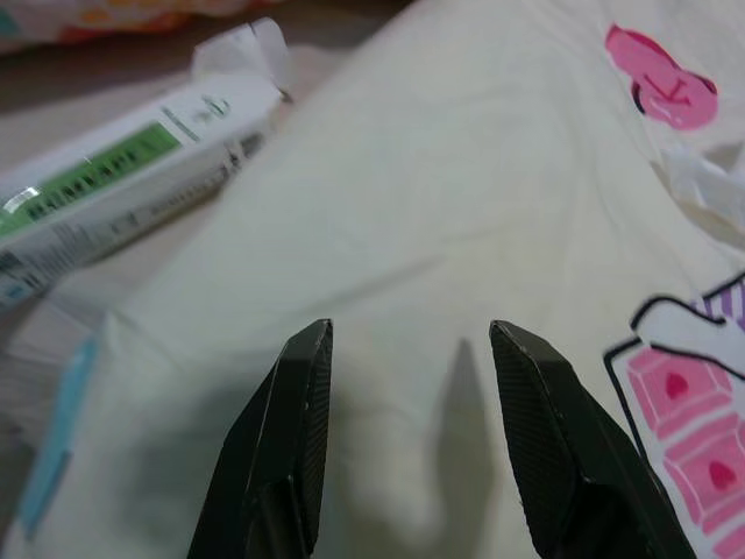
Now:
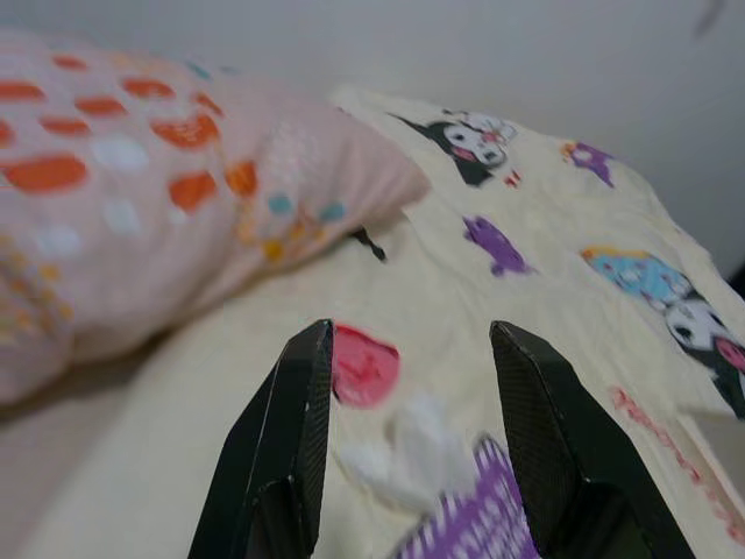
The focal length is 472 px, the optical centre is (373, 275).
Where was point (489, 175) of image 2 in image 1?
out of view
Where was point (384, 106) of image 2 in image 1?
out of view
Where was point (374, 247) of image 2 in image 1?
out of view
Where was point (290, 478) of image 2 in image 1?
on the gripper
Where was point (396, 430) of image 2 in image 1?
[742, 149]
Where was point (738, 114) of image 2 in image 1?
out of view
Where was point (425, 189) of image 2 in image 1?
out of view
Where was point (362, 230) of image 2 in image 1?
out of view
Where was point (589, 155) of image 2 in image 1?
out of view
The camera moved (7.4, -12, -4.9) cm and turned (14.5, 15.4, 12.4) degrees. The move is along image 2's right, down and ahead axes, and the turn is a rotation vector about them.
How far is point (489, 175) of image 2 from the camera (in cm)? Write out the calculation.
In image 1: out of view, so can't triangulate
Estimated depth ~ 73.6 cm
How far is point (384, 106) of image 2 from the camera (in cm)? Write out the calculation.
In image 1: out of view, so can't triangulate
Estimated depth ~ 81.8 cm
